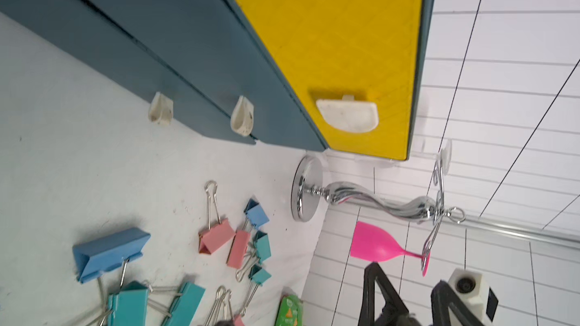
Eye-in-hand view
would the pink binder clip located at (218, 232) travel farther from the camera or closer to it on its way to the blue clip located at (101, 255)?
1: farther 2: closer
2: closer
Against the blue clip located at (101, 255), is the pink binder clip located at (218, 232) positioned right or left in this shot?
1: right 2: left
1: right
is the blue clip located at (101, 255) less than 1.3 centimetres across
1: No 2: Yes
1: No
